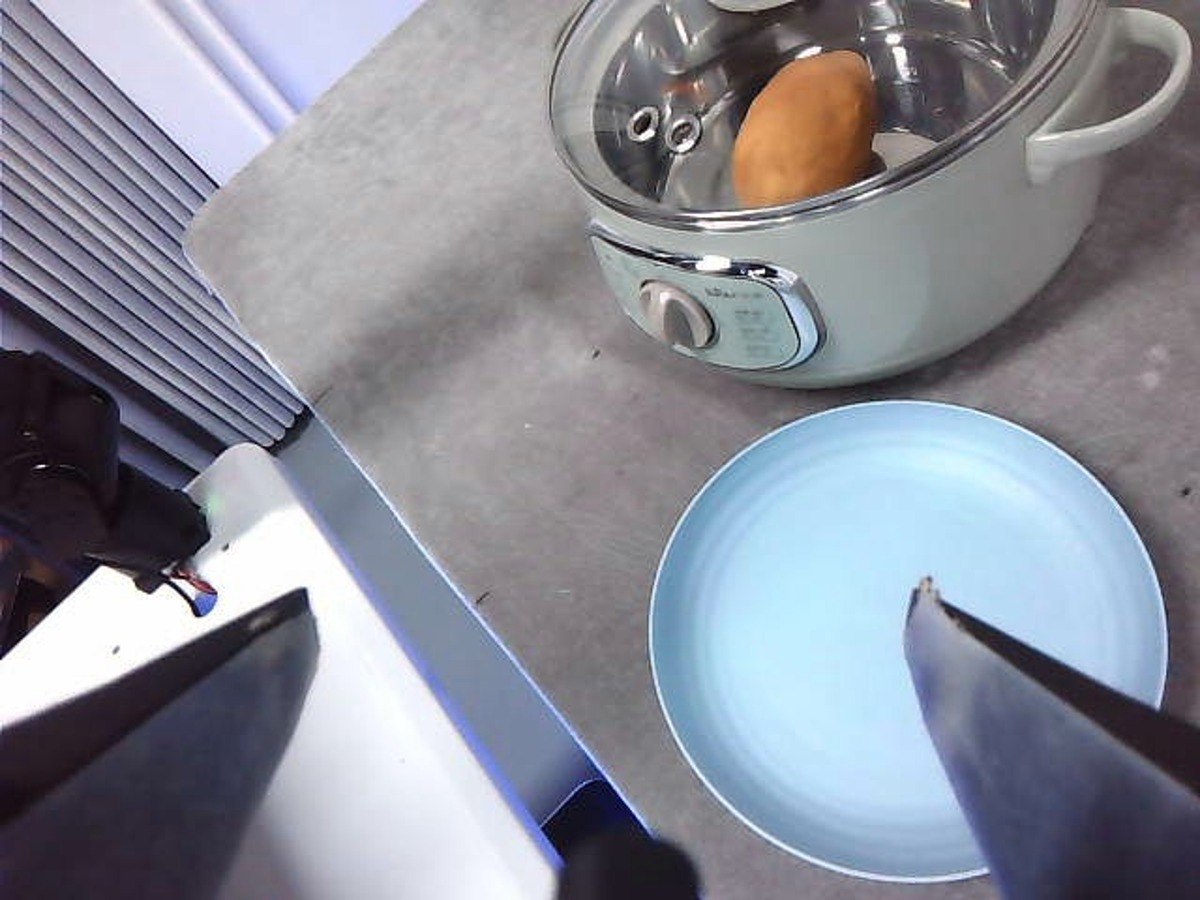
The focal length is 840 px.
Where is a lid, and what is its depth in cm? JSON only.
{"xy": [657, 83], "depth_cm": 44.3}
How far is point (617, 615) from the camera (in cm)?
41.7
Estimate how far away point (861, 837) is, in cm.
32.3
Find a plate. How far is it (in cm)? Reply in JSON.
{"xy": [797, 554], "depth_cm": 39.1}
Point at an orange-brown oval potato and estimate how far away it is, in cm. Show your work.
Pixel: (801, 145)
Endpoints: (735, 145), (874, 110)
Size in pixels = √((874 - 735)² + (145 - 110)²) = 143 px
Physical size ≈ 6.5 cm
Distance = focal length · physical size / size in pixels = 840 · 6.5 / 143 = 38.2 cm
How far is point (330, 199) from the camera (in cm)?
70.1
